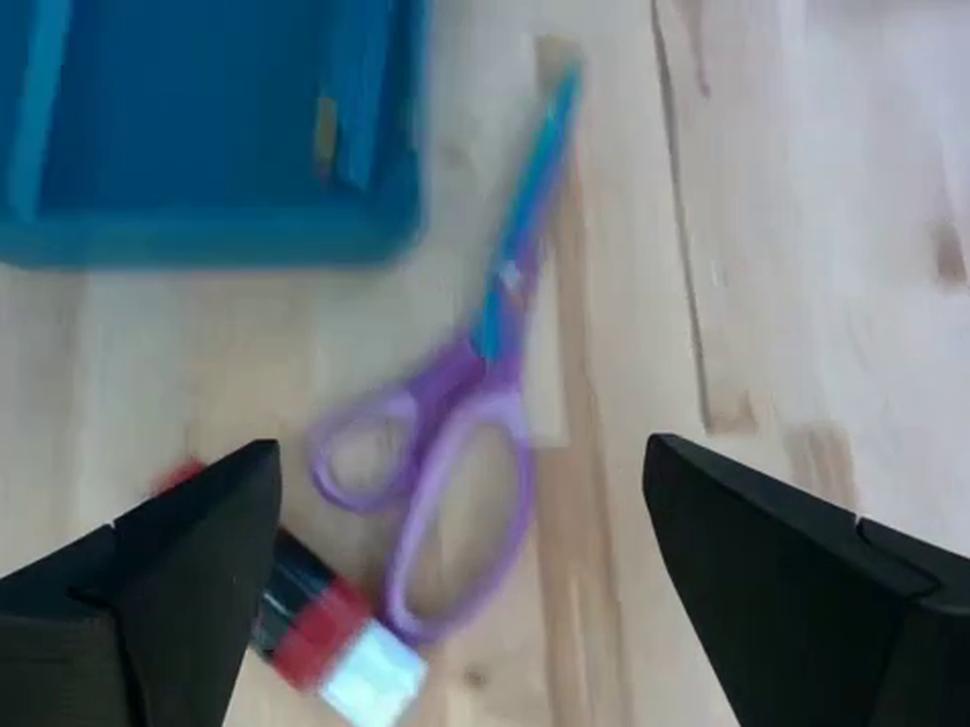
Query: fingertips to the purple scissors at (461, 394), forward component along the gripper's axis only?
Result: About 0.103 m, forward only.
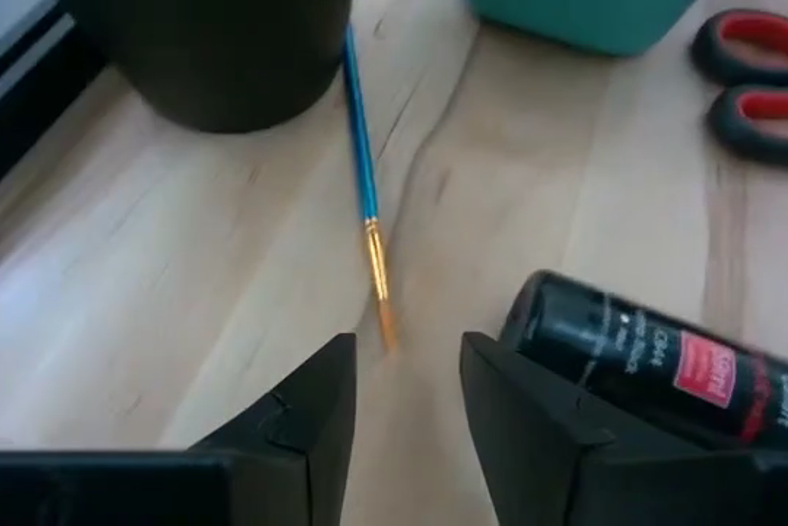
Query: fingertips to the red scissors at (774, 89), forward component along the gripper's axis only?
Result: About 0.086 m, forward only.
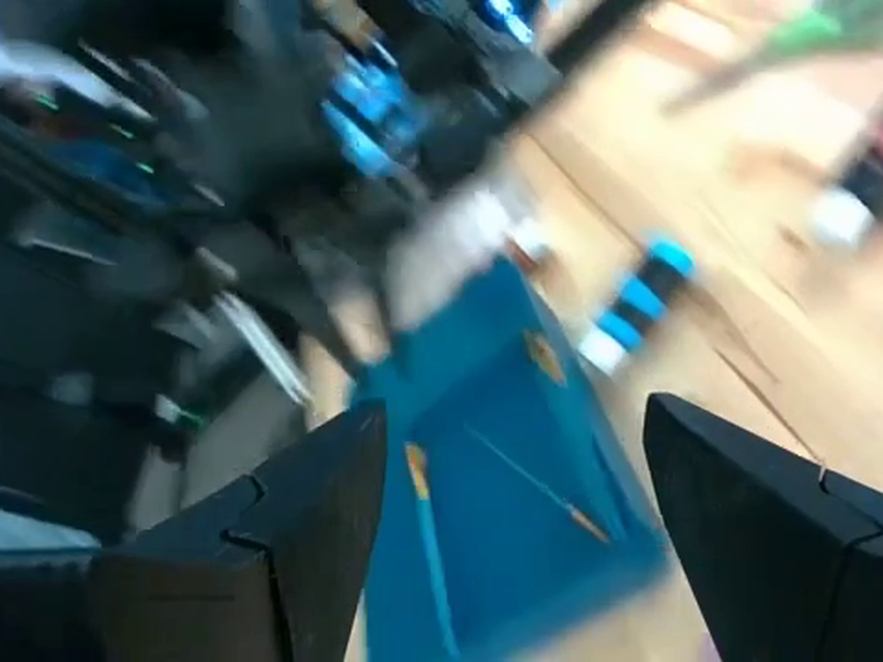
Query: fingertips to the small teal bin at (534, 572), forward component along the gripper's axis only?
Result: About 0.206 m, forward only.
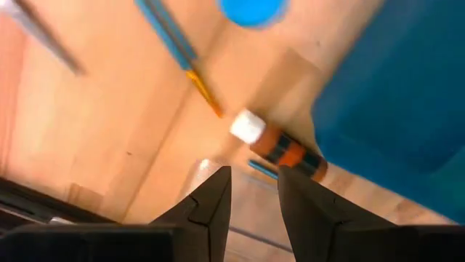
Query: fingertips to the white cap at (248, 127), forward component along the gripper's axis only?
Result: About 0.105 m, forward only.
